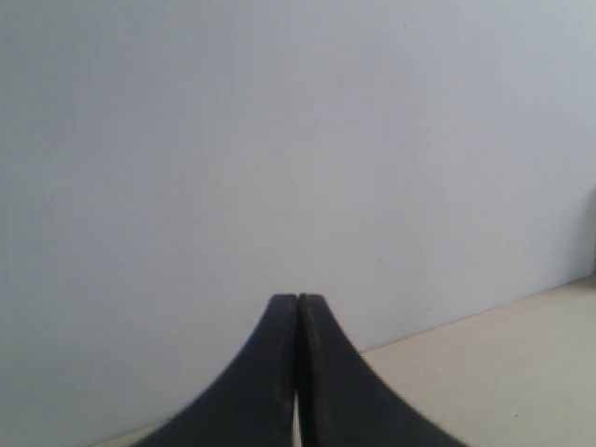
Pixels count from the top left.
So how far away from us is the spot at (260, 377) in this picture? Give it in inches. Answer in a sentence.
The depth of the spot at (260, 377) is 3.1in.
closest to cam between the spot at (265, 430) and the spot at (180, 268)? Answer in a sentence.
Of the two, the spot at (265, 430) and the spot at (180, 268), the one nearest the camera is the spot at (265, 430).
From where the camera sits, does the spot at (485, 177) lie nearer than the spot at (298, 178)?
no
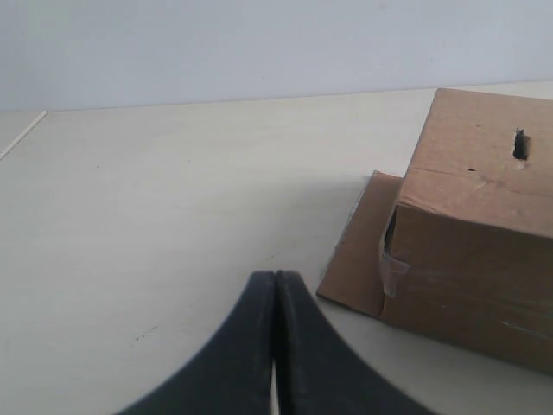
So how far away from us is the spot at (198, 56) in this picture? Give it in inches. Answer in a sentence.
The depth of the spot at (198, 56) is 25.2in.
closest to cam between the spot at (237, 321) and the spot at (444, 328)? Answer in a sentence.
Of the two, the spot at (237, 321) and the spot at (444, 328), the one nearest the camera is the spot at (237, 321).
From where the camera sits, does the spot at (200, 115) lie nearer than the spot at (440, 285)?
no
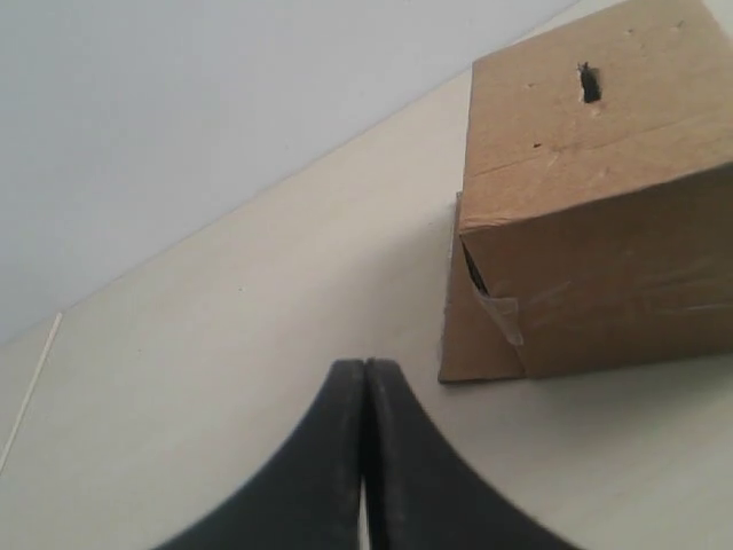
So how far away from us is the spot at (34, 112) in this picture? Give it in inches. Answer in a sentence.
The depth of the spot at (34, 112) is 22.8in.
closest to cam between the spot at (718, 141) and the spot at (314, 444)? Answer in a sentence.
Of the two, the spot at (718, 141) and the spot at (314, 444), the one nearest the camera is the spot at (314, 444).
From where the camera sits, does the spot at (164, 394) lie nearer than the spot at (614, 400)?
no
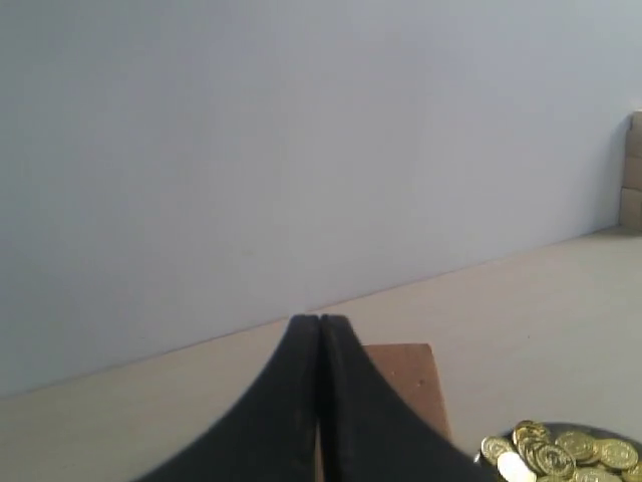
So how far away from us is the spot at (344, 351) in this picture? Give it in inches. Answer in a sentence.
The depth of the spot at (344, 351) is 3.8in.
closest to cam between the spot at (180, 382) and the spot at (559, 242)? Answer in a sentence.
Of the two, the spot at (180, 382) and the spot at (559, 242), the one nearest the camera is the spot at (180, 382).
